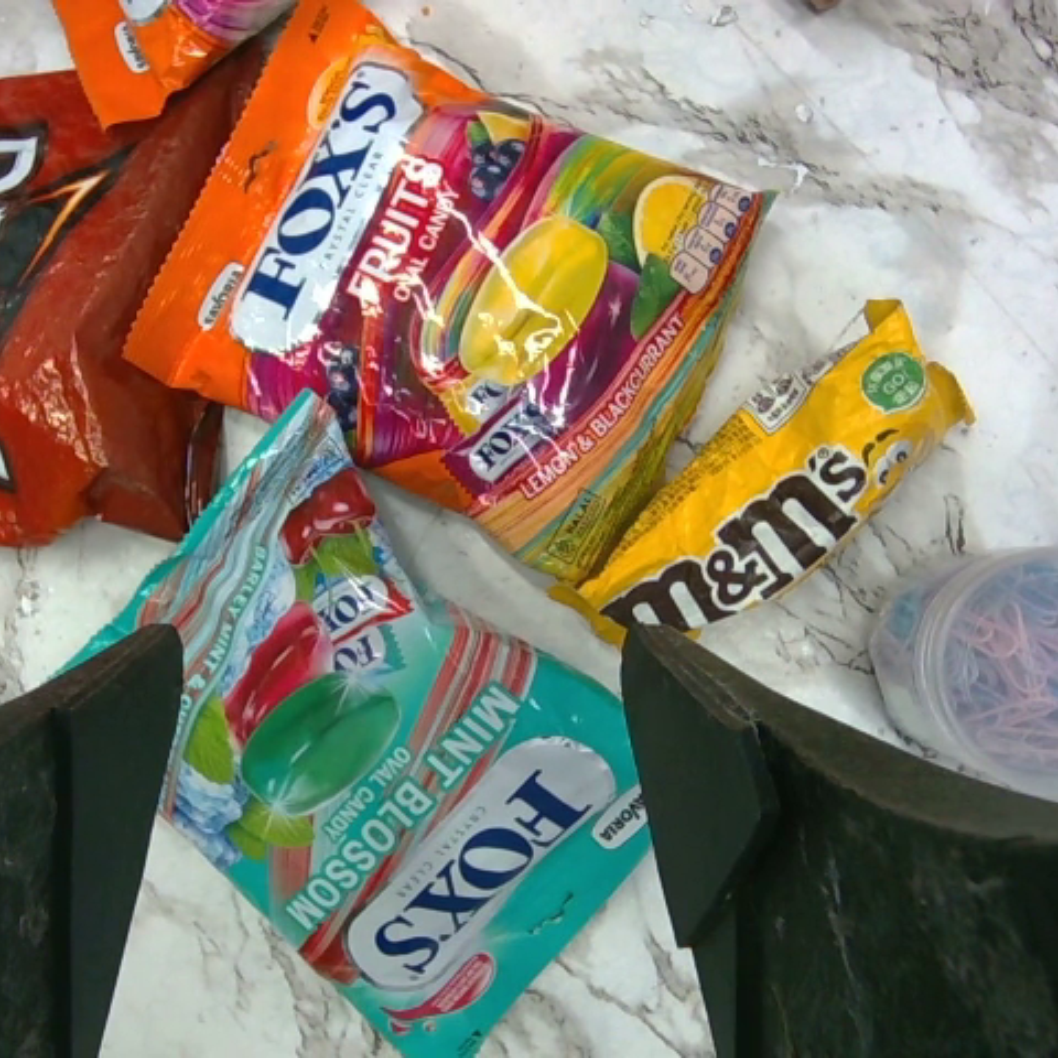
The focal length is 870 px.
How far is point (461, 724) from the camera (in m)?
0.230
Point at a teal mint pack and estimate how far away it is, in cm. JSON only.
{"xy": [408, 783], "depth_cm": 23.6}
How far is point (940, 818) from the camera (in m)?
0.065
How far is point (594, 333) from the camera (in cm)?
24.3
